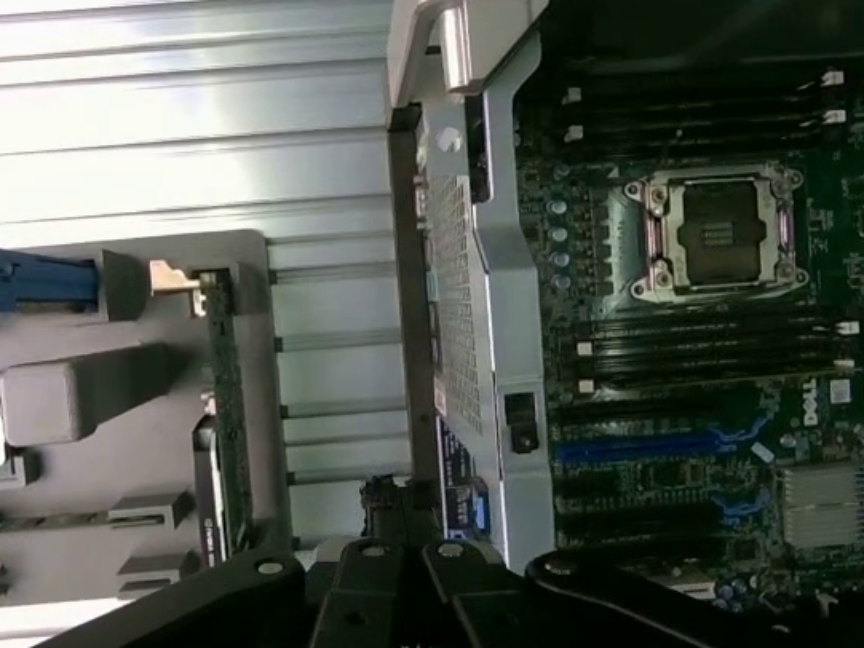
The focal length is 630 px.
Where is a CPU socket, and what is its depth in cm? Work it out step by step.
Position in the image: (719, 225)
Opposite edges: (645, 238), (792, 229)
Size in the image = sqrt((792 - 645)^2 + (238 - 229)^2) = 147 px
Physical size ≈ 8.4 cm
Depth = focal length * physical size / size in the image = 630 * 8.4 / 147 = 36.0 cm
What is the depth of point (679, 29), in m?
0.293
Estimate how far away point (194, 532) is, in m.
0.365
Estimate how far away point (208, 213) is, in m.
0.365
